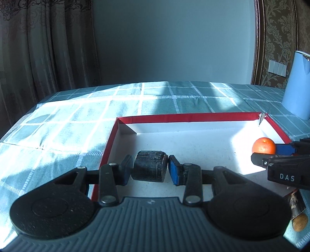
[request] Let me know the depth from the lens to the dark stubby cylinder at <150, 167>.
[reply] Approx. 0.129 m
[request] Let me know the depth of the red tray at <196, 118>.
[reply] Approx. 0.258 m
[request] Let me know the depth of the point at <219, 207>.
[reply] Approx. 0.050 m
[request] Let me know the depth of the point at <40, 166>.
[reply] Approx. 0.190 m
